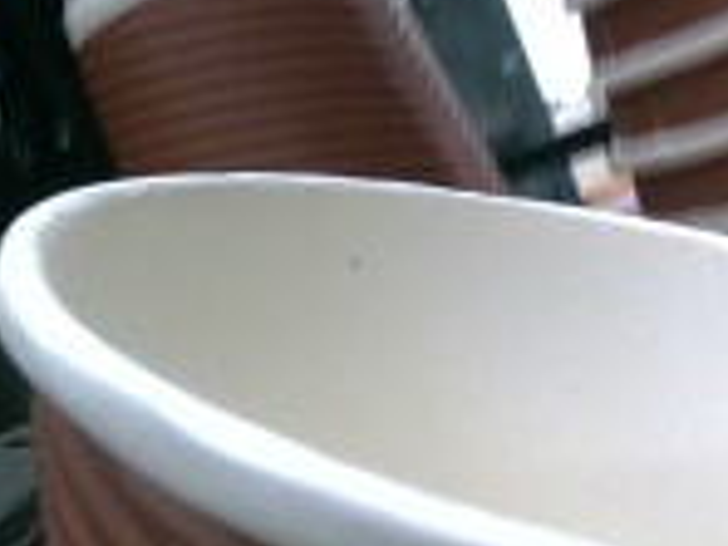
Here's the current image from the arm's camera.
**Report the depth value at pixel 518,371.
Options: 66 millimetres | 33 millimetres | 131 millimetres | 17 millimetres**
131 millimetres

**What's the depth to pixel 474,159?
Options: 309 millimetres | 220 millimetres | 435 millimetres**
220 millimetres

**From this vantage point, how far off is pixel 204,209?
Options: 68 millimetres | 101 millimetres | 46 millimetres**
101 millimetres

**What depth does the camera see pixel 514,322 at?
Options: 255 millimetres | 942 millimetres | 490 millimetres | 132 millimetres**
132 millimetres

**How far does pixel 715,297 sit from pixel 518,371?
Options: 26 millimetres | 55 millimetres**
26 millimetres

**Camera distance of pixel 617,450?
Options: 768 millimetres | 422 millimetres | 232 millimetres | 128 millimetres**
128 millimetres

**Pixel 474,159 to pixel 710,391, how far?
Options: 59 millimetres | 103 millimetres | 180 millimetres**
103 millimetres

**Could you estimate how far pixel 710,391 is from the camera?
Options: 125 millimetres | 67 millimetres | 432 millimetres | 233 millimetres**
125 millimetres

